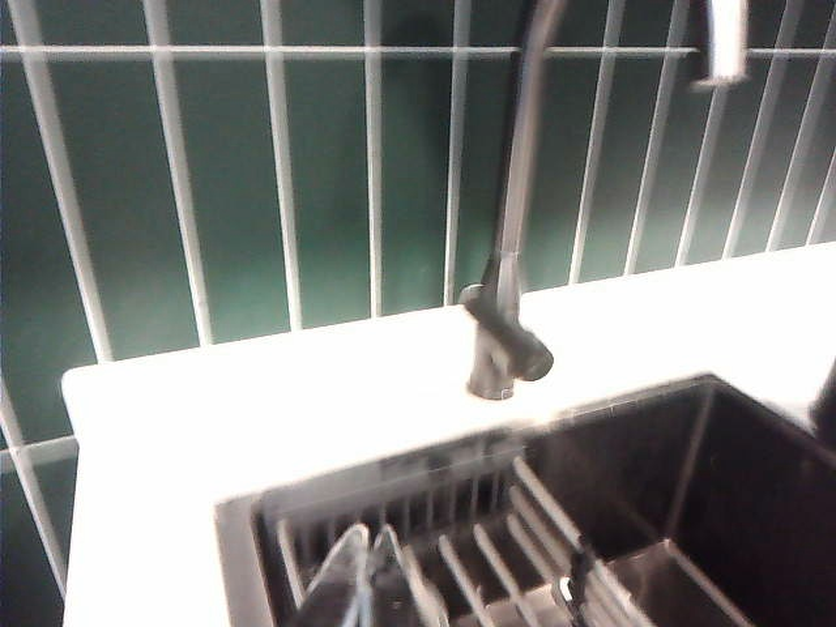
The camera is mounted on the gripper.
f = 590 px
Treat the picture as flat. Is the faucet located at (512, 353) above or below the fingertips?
above
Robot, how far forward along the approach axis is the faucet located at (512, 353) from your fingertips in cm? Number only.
33.3
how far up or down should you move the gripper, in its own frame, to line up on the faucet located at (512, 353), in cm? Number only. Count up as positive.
-17.5
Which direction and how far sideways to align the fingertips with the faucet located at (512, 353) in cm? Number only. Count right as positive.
+7.2
